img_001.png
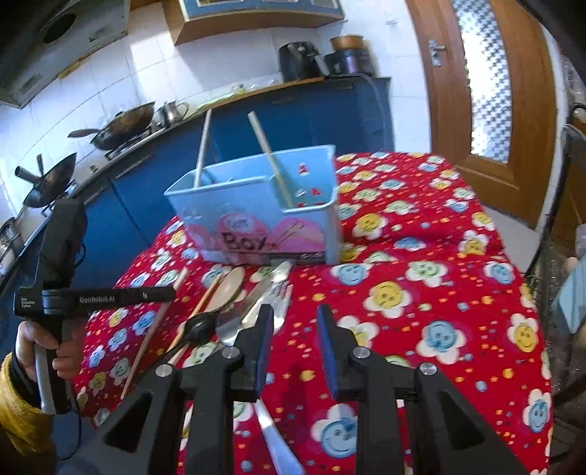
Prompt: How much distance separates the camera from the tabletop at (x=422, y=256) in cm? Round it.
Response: 21 centimeters

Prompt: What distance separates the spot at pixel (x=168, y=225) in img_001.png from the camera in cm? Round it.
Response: 41 centimeters

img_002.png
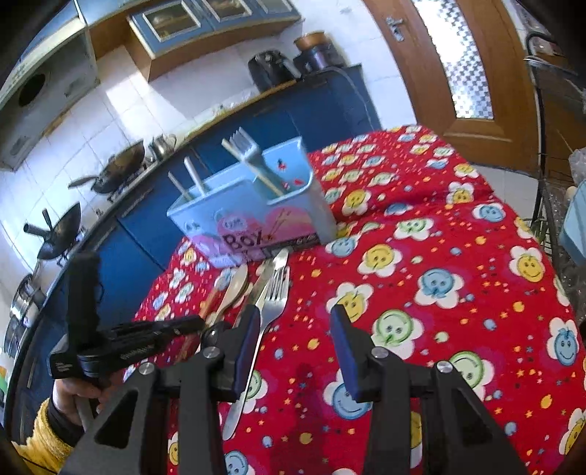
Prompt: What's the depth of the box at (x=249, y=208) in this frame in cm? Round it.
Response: 23 centimeters

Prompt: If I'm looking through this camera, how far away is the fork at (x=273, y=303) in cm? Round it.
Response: 21 centimeters

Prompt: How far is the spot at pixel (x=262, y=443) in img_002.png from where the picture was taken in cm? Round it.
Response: 12 centimeters

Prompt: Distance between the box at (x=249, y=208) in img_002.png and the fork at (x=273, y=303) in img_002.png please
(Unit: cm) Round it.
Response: 10 centimeters

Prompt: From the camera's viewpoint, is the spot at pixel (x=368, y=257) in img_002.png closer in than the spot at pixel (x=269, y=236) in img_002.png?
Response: yes

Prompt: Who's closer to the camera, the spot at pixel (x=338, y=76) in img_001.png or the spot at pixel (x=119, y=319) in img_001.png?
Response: the spot at pixel (x=119, y=319) in img_001.png

